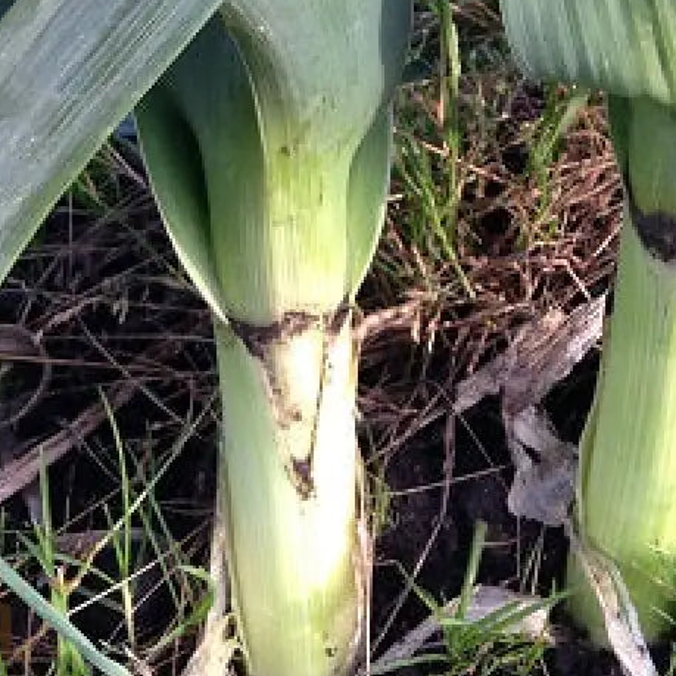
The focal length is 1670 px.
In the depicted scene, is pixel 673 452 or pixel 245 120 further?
pixel 673 452

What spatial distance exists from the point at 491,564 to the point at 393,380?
13 centimetres

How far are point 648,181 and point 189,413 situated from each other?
39 centimetres

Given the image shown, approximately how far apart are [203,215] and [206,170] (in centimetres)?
4

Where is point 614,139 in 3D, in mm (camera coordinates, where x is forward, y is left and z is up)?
(719, -118, 85)

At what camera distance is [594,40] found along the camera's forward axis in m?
0.62

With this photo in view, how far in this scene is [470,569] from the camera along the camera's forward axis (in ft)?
3.04

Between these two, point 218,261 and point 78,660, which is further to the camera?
point 78,660

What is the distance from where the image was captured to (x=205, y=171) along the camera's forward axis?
0.73m

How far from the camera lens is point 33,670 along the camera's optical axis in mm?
963

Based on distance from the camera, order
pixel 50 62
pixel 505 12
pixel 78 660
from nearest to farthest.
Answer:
pixel 50 62, pixel 505 12, pixel 78 660

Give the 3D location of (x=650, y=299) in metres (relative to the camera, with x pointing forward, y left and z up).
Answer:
(0.76, -0.14, 0.02)

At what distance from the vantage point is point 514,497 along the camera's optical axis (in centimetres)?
96

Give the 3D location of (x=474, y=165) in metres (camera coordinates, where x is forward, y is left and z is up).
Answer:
(1.06, -0.09, 0.11)

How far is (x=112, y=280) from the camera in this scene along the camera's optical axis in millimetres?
1049

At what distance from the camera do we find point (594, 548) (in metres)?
0.87

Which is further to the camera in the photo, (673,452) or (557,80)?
(673,452)

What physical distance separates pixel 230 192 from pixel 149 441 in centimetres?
33

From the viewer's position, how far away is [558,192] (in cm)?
106

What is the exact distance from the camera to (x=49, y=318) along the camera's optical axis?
3.40 feet

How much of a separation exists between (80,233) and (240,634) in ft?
1.06

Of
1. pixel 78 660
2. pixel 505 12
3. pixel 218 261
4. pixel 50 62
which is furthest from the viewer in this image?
pixel 78 660

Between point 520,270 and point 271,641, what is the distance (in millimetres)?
296
